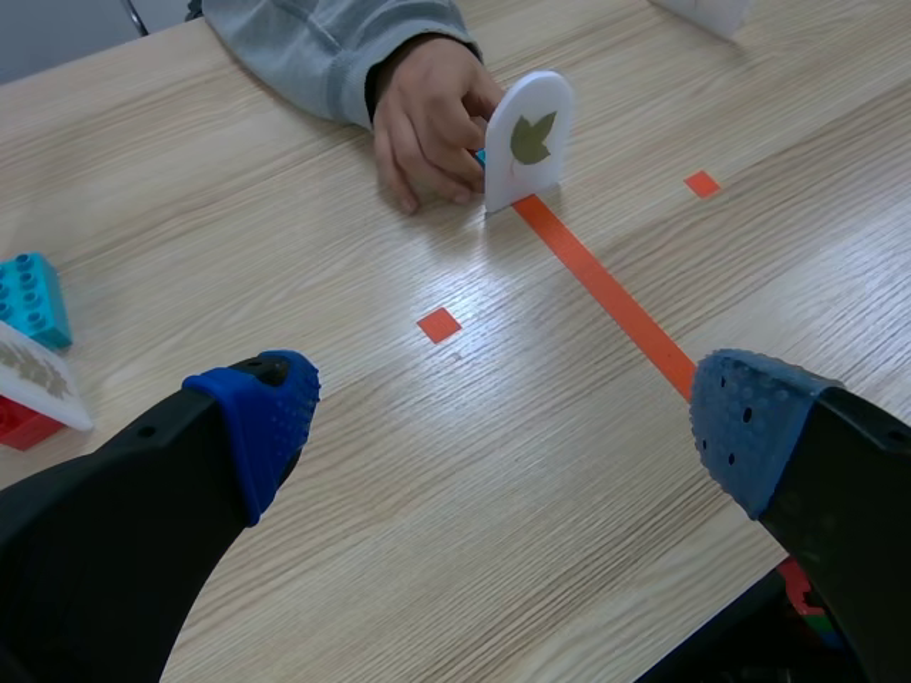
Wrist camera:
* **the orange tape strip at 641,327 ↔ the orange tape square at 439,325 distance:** 4.8 inches
